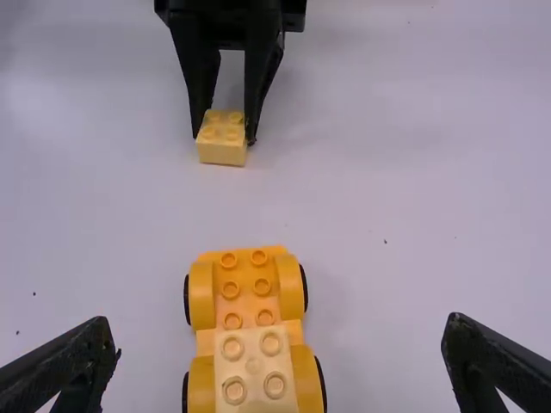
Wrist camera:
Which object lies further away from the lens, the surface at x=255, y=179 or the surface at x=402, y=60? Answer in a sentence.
The more distant is the surface at x=402, y=60.
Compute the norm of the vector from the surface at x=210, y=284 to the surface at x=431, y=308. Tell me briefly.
Looks like 12.7 centimeters.
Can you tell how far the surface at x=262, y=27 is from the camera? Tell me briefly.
Maybe 20.4 centimeters.
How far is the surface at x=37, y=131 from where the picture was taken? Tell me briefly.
Maybe 25.1 centimeters.
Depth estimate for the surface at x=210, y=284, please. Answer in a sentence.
Its depth is about 16.0 centimeters.
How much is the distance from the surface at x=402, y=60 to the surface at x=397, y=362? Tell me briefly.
Approximately 28.2 centimeters.
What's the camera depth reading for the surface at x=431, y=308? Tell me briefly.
About 19.3 centimeters.
